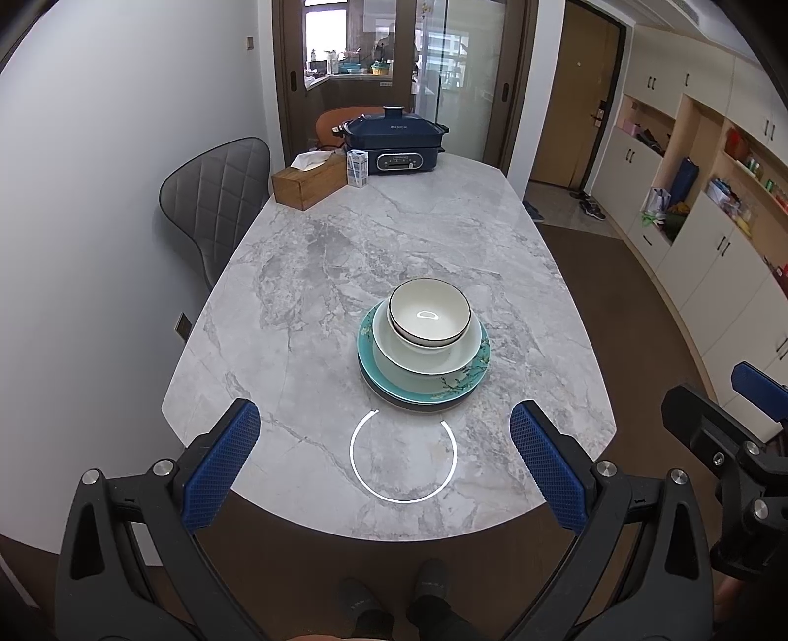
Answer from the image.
Edge to edge, the larger pale bowl at (431,312) spans 4.5 inches.
Seen from the camera, the patterned plate at (472,374) lies at a depth of 17.3 inches.
Comparing the wooden tissue box with the larger pale bowl at (431,312), the object at greater depth is the wooden tissue box.
